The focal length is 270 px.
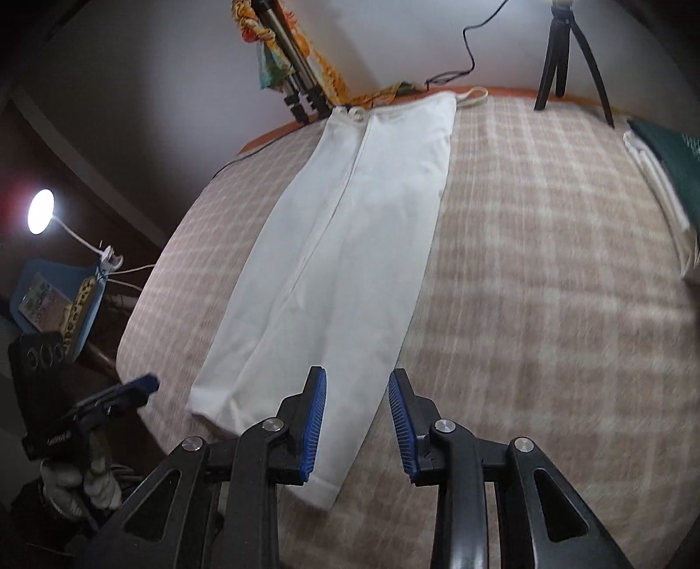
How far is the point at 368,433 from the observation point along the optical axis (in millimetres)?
154

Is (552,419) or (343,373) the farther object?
(343,373)

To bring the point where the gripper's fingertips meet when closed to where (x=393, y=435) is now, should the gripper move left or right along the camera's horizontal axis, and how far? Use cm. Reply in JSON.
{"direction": "right", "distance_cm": 2.4}

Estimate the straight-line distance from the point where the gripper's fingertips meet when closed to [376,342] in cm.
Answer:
4.9

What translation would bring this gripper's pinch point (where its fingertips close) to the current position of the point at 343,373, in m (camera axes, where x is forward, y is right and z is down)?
(0.047, -0.008, 0.013)

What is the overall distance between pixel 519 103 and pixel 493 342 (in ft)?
1.095

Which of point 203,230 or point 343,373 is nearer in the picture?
point 343,373

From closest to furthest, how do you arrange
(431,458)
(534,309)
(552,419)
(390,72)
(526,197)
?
1. (431,458)
2. (552,419)
3. (534,309)
4. (526,197)
5. (390,72)

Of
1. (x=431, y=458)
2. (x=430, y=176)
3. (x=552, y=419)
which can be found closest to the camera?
(x=431, y=458)

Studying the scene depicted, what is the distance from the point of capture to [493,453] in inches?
2.56

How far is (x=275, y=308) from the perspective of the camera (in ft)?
0.744

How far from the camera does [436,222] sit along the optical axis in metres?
0.200

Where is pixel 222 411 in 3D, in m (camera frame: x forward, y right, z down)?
(0.198, -0.113, 0.098)

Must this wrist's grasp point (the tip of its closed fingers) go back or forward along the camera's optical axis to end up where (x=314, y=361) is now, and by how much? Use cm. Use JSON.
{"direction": "forward", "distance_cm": 6.0}

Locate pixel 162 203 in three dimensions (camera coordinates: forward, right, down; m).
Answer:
(1.096, -1.024, -0.513)

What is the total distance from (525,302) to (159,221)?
1857 millimetres

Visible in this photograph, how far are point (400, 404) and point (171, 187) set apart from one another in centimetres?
131.3

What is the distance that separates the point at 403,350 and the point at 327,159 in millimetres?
254

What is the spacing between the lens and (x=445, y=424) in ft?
0.245

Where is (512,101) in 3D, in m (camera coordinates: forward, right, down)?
(0.241, 0.219, -0.271)

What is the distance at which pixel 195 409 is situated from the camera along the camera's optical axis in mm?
212

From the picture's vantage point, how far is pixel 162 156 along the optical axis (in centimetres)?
73.0

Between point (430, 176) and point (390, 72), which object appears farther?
point (390, 72)

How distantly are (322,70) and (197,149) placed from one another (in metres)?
0.570

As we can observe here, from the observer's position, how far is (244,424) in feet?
0.606

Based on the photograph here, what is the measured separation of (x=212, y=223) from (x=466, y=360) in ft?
1.348

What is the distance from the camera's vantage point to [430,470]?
0.203 feet
